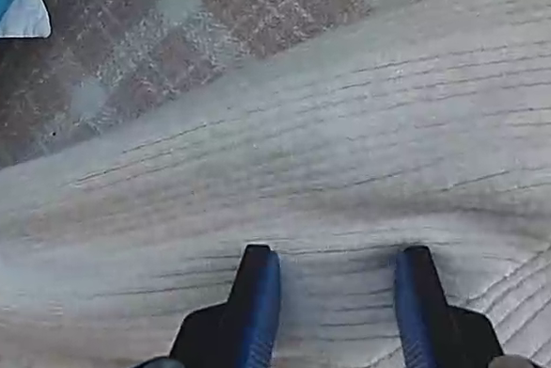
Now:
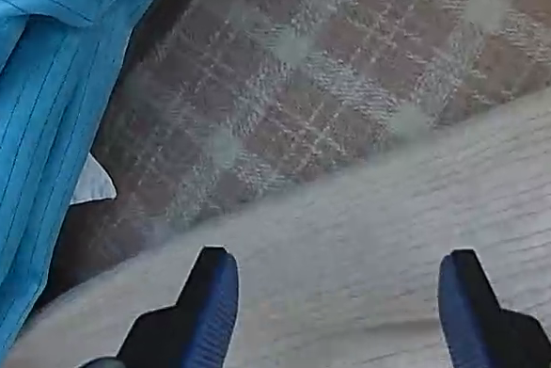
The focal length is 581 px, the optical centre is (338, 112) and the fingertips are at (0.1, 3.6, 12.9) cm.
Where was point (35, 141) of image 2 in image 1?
out of view
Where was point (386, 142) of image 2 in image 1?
[360, 11]
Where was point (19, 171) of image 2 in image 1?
out of view
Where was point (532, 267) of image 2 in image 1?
[522, 144]
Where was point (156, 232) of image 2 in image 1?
[83, 89]
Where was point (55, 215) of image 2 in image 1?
out of view
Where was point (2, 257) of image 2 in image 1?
out of view
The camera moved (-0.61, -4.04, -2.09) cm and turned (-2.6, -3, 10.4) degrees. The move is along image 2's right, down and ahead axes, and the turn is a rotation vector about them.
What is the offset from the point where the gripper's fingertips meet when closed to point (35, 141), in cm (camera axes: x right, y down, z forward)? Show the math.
Match in image 1: out of view, so can't triangulate
Estimated depth: about 14.8 cm
Right of the camera: about -8.6 cm
Down from the camera: about 0.8 cm
Offset = (right, down, depth) - fingertips = (-8.6, 0.8, 14.8) - (0.1, 3.6, 12.9) = (-8.7, -2.8, 1.9) cm
Between the fingers? no
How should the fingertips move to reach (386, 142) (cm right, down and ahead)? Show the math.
Match in image 1: (360, 11)
Lens distortion: small
Without the rotation = (360, 11) rotated by (2.6, 3, -10.4) degrees = (369, -22)
Parallax in y = -22 - 142 = -164 px
Pixels from centre = -22 - 112 = -134 px
Depth = (focal length * move down - pixels from centre * move ahead) / parallax = (581 * (-4.04) - (-134) * (-2.09)) / (-164) = (-2347.24 - 280.06) / (-164) = -2627.3 / (-164) = 16.0 cm
Right of the camera = (x - centre x) * depth / focal length = (386 - 338) * 16.0 / 581 = 1.3 cm
Down from the camera = (y - centre y) * depth / focal length = (142 - 112) * 16.0 / 581 = 0.8 cm
Offset = (right, down, depth) - fingertips = (1.3, 0.8, 16.0) - (0.1, 3.6, 12.9) = (1.2, -2.8, 3.1) cm
Between the fingers? no
